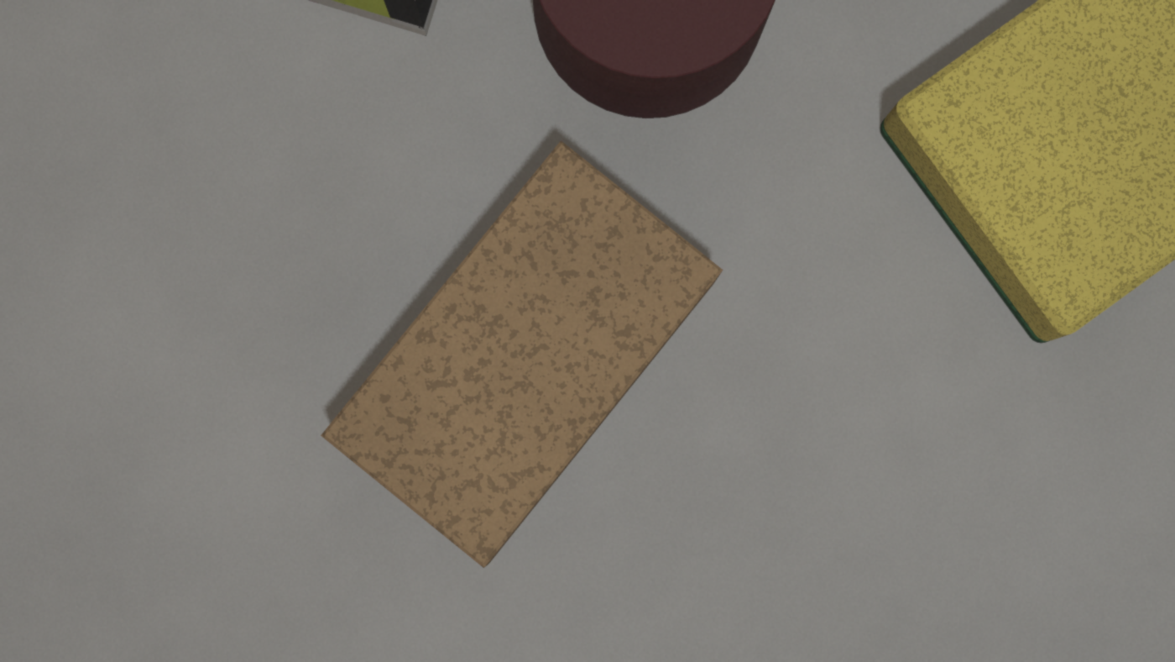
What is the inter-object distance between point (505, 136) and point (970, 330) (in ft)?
0.434

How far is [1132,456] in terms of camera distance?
20.79 inches

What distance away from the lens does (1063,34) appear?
0.506 m

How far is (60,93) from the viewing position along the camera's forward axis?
0.534 metres

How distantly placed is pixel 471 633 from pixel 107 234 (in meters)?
0.141

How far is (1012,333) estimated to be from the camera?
20.89 inches

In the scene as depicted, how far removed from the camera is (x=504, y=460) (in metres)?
0.491

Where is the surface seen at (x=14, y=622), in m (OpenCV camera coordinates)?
(-0.148, 0.075, 0.522)

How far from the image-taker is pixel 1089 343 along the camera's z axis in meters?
0.530

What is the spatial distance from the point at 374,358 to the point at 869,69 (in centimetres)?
15.1

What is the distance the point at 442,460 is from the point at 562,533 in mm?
50

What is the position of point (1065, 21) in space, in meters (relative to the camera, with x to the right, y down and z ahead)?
(0.120, -0.077, 0.507)

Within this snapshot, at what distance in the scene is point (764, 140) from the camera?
1.753 feet

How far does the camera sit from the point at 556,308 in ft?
1.620

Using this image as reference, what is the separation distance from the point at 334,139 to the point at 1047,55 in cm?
18.4

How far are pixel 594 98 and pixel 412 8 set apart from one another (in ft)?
0.176

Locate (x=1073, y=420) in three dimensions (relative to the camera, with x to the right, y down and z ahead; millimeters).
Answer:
(127, 23, 529)

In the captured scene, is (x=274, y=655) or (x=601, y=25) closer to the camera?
(x=601, y=25)

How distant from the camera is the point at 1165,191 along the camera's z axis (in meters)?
0.503

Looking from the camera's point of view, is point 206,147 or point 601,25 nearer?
point 601,25
